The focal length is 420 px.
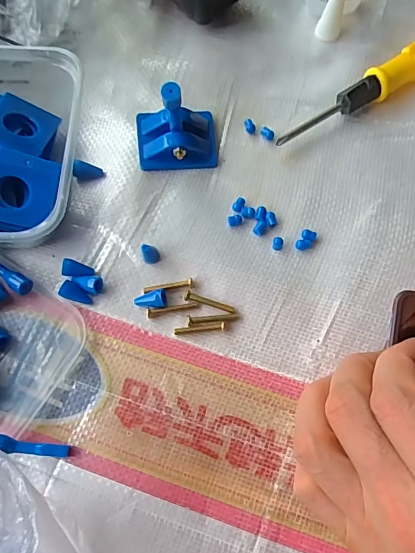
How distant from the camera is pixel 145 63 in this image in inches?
10.97

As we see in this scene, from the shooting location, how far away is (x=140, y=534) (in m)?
0.182

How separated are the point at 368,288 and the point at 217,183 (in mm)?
102

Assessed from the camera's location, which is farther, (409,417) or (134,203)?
(134,203)

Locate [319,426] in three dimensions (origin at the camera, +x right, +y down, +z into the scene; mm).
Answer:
(46, 63, 170)

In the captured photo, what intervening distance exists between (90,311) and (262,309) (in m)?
0.091

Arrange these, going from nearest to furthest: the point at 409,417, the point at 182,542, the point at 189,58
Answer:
the point at 409,417, the point at 182,542, the point at 189,58

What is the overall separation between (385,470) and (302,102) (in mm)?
212

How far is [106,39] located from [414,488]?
30.0 cm

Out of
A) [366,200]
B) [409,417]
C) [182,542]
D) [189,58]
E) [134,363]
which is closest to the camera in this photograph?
[409,417]

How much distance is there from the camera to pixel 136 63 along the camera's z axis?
11.02 inches

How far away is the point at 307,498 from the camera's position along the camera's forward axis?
0.172 metres

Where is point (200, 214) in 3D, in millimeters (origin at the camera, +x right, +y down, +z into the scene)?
(-4, -33, 242)

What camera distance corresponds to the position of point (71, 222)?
0.796ft

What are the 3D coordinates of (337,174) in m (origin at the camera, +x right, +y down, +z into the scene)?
(0.073, -0.056, 0.250)

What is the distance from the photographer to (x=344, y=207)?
9.55 inches

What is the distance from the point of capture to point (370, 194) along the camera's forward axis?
0.802ft

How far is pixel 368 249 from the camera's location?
232 mm

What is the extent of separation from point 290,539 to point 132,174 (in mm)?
206

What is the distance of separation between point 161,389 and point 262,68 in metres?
0.202

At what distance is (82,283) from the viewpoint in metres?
0.224

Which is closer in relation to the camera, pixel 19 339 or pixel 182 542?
pixel 182 542

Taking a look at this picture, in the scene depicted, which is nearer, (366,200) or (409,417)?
(409,417)
